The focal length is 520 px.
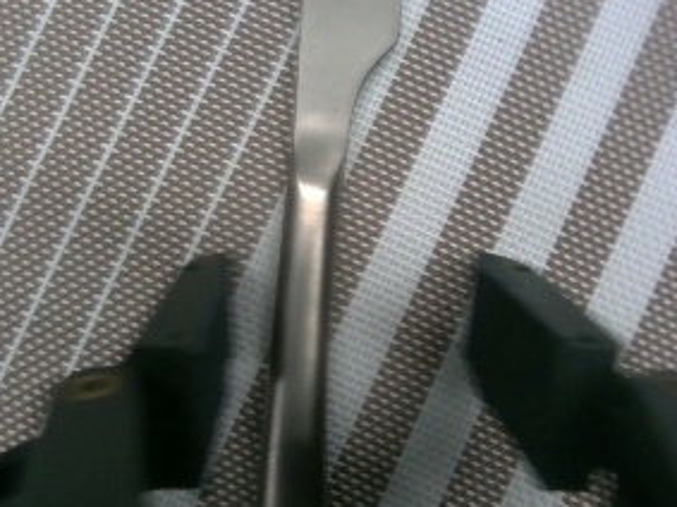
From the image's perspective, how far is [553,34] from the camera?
0.375ft

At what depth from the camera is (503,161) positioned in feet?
0.366

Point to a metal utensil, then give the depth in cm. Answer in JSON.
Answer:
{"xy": [316, 216], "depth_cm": 10.5}

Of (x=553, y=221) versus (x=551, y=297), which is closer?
(x=551, y=297)

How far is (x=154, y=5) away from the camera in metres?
0.110

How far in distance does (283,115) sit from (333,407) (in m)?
0.062

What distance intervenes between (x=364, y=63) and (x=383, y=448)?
80 mm

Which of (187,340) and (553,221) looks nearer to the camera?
(187,340)

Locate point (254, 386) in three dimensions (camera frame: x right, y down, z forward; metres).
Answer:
(-0.017, 0.027, 0.106)

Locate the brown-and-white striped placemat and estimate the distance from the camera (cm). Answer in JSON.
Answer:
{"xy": [37, 156], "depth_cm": 10.6}

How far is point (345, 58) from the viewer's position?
0.362 feet

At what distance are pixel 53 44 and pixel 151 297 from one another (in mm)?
59

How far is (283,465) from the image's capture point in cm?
8.5

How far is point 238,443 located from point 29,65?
9.2 cm

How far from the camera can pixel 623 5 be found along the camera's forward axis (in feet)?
0.379

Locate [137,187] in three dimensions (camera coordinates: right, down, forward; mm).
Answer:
(-42, -14, 107)

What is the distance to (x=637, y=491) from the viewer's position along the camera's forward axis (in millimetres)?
60

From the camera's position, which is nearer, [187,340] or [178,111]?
[187,340]

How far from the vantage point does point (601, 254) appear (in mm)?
111
